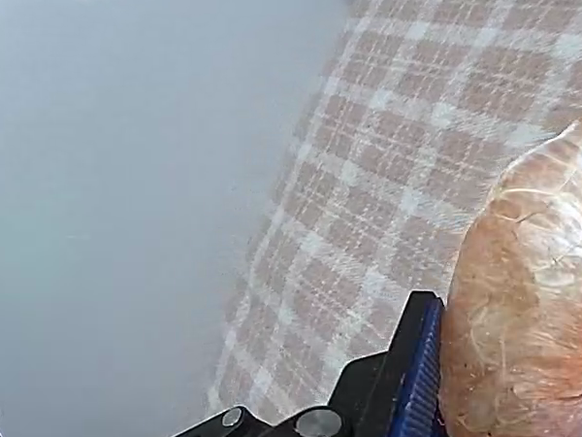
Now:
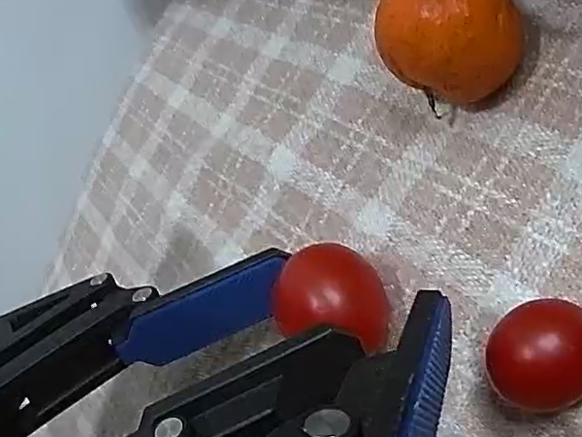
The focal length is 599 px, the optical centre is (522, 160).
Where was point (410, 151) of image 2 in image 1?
out of view
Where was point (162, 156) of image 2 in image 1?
[411, 82]
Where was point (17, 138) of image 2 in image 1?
[226, 99]
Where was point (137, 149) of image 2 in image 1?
[374, 85]
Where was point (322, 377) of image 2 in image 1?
moved
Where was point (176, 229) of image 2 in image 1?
[446, 136]
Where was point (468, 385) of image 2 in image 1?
out of view
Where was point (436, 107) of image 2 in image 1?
out of view
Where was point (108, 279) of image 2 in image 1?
moved
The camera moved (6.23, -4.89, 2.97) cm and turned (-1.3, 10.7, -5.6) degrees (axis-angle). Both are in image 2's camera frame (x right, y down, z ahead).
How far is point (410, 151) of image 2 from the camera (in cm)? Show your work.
Match in image 1: out of view, so can't triangulate
Depth ≈ 17.3 cm
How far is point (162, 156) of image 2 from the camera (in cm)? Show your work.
Match in image 1: (411, 82)
Lens distortion: too large to triangulate
Depth ≈ 23.2 cm
